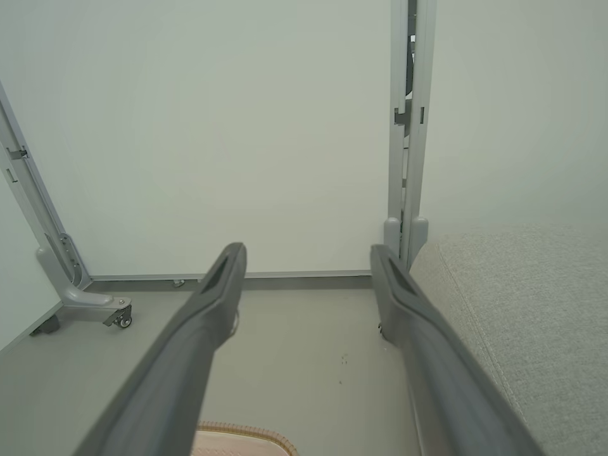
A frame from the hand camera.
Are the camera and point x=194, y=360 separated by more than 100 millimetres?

no

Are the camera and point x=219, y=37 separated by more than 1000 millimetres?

no

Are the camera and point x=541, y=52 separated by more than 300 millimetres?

yes

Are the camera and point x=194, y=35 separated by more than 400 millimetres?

yes

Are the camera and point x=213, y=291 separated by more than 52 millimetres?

yes

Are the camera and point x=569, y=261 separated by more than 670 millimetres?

no

